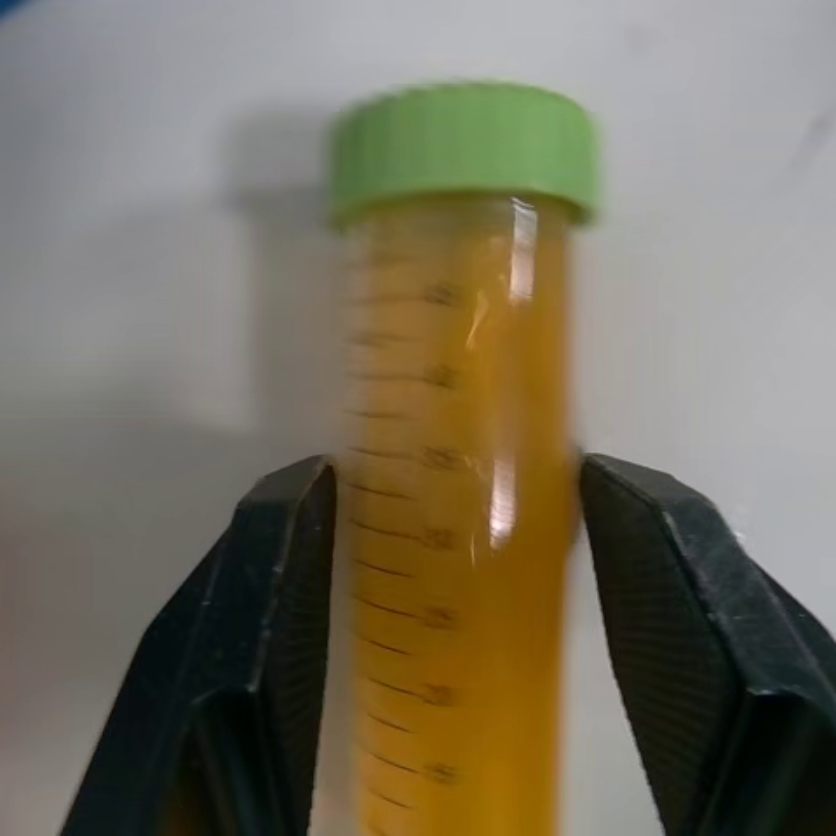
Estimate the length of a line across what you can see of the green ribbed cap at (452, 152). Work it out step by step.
Real span ≈ 3.5 cm
Endpoints: (333, 154), (595, 150)
Span in the image = √((595 − 333)² + (154 − 150)²) = 262 px
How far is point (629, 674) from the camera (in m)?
0.085
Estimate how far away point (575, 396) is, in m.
0.100
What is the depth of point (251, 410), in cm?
10.7
